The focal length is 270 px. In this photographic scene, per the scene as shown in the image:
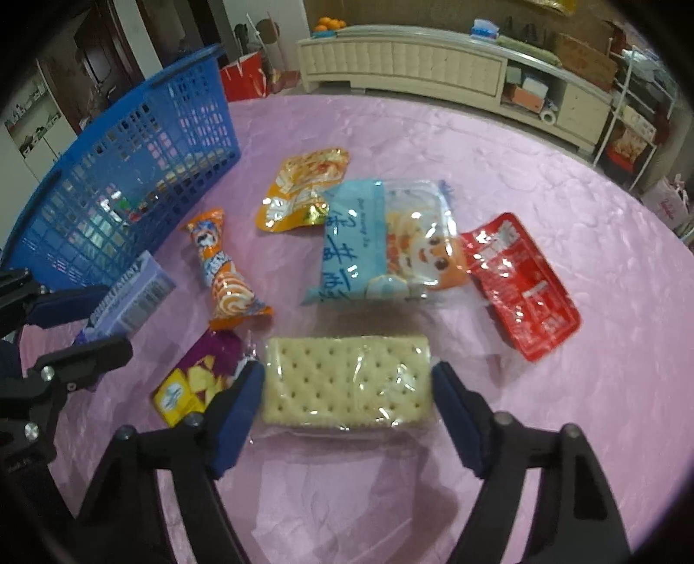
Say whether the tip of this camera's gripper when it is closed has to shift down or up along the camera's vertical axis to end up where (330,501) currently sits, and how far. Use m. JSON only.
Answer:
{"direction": "down", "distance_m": 0.063}

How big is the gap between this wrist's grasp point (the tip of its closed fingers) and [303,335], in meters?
0.03

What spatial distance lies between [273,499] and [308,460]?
3.1 centimetres

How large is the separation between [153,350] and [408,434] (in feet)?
0.56

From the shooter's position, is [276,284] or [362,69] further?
[362,69]

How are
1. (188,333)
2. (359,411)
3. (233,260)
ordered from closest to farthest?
(359,411) < (188,333) < (233,260)

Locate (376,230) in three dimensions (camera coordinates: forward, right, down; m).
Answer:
(0.125, 0.014, -0.031)

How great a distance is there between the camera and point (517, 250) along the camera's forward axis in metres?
0.14

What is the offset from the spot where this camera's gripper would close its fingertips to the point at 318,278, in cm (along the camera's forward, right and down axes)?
(2.7, -1.9, -4.6)

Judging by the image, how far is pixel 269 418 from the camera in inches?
4.15

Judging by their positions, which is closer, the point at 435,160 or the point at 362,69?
the point at 435,160

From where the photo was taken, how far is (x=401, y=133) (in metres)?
0.22

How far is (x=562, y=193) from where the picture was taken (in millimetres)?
169

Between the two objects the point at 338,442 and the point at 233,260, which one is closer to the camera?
the point at 338,442

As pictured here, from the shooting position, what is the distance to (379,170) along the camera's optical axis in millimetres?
195

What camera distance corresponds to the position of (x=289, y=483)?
0.345ft

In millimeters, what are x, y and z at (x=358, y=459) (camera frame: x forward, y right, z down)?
(109, 5, 78)

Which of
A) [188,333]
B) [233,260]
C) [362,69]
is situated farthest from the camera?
[362,69]

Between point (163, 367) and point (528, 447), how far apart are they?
0.634 feet

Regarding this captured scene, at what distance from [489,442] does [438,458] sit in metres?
0.05

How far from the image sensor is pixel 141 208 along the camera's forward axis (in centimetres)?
15.7

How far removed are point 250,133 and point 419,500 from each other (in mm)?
368

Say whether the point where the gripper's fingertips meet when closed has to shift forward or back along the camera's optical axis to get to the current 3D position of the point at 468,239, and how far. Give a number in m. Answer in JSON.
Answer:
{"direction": "forward", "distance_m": 0.022}

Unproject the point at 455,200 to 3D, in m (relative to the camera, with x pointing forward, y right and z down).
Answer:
(0.173, 0.078, -0.069)

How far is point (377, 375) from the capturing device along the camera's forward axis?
11.2cm

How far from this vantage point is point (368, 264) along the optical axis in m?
0.12

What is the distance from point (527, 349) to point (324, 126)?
27.1 cm
